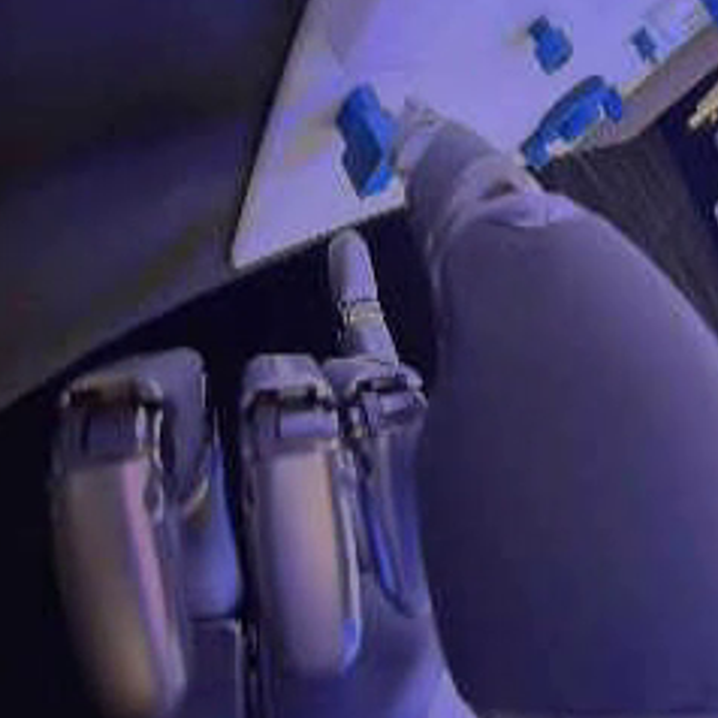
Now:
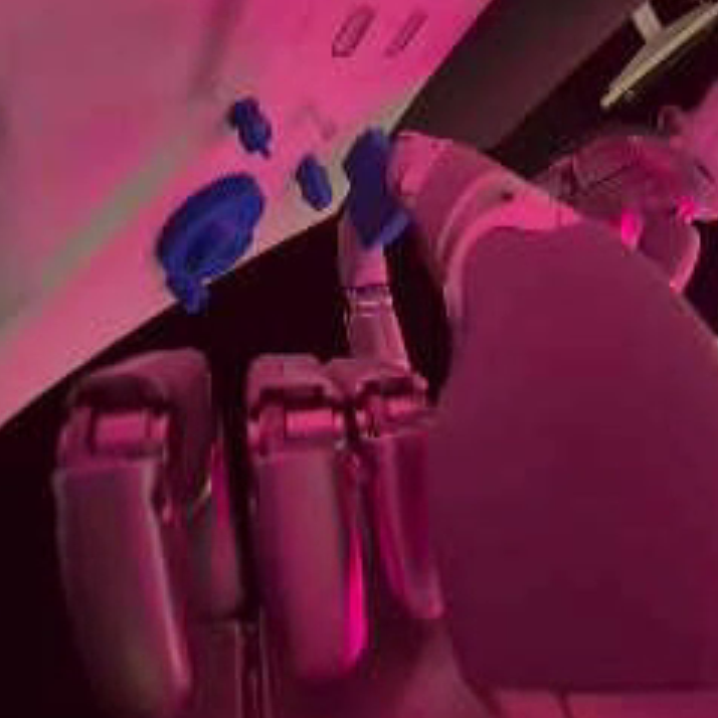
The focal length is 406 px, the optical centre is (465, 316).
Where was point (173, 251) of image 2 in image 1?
[570, 115]
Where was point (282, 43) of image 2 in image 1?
[684, 10]
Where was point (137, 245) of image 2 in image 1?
[555, 101]
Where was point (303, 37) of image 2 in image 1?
[687, 11]
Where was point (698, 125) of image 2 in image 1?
out of view
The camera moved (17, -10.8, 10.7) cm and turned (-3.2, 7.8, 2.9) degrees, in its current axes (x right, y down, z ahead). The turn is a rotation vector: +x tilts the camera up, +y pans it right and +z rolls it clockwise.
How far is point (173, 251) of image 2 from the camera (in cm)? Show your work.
Match in image 1: (570, 115)
Lens distortion: too large to triangulate
Estimated depth ~ 16.3 cm
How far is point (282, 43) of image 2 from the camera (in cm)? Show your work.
Match in image 1: (684, 10)
Lens distortion: too large to triangulate
Estimated depth ~ 11.9 cm
